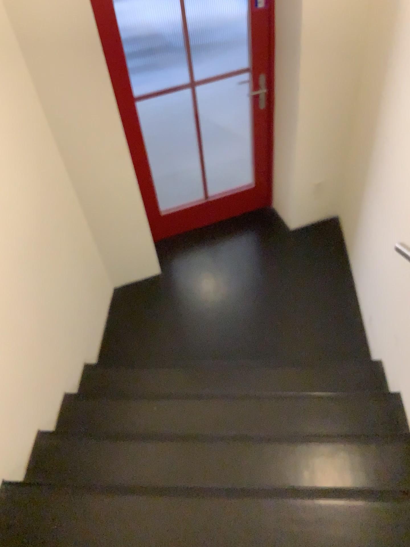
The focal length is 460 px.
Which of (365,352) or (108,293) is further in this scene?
(108,293)

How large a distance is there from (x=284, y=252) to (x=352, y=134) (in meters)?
0.92

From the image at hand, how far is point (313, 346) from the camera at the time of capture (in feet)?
8.98

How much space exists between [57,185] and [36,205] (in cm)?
28

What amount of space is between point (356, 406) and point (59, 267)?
1.62 meters

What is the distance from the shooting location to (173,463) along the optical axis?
1889 mm

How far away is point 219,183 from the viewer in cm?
387

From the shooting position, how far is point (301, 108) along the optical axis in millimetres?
2793

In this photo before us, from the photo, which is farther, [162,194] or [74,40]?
[162,194]

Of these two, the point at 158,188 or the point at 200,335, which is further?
the point at 158,188

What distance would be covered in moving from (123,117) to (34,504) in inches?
74.6

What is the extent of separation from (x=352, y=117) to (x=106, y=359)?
214 cm

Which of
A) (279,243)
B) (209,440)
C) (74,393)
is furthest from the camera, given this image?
(279,243)

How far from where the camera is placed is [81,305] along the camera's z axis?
2676 millimetres

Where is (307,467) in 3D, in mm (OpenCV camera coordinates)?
(403, 776, 1827)

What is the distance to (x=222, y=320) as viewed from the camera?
2.99 meters

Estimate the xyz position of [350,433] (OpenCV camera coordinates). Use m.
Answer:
(0.62, 0.70, 1.99)

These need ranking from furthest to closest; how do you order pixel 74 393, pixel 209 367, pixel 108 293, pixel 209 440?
pixel 108 293
pixel 209 367
pixel 74 393
pixel 209 440

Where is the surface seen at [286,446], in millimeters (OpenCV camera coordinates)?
(341, 739, 1953)

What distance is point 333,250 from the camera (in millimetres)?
3316

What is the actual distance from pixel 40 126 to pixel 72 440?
4.82ft

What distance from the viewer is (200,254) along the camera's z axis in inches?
134

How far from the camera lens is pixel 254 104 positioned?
2971 millimetres
